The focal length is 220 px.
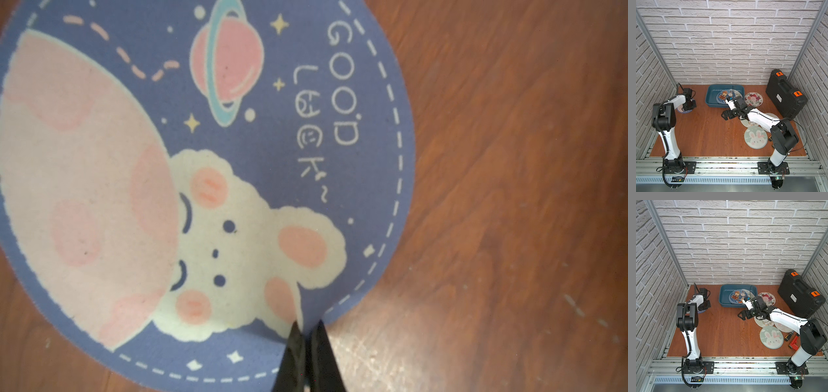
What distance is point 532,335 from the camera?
96mm

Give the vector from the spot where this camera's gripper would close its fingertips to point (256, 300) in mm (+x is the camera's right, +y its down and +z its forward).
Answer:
(-23, -11, -1)

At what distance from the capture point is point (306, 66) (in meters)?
0.082

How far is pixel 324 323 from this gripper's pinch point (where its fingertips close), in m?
0.007

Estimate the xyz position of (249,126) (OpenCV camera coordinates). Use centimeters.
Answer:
(-2.3, -2.7, 8.5)

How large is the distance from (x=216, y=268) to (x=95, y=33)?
0.095m

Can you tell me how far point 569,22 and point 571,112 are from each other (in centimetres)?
3.0

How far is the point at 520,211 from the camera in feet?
0.294

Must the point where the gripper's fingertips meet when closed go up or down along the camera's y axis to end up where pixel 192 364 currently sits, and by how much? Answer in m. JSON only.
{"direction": "down", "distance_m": 0.019}

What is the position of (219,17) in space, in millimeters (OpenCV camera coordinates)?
(-33, -62, 80)

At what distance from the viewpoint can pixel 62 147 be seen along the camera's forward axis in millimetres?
87

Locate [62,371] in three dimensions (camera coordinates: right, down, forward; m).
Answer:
(-0.120, 0.077, 0.106)

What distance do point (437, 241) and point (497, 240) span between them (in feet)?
0.081

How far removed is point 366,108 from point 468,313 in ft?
0.305

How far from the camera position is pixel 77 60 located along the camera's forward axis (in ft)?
0.272

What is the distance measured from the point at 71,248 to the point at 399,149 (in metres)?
0.141

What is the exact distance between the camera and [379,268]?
92 millimetres

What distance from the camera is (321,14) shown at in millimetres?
79

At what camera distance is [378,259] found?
3.59 inches

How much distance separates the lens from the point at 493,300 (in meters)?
0.094

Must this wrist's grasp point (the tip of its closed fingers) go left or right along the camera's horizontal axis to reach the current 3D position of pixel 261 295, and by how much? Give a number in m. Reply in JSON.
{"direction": "left", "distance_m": 0.020}

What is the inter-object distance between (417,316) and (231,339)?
0.082m
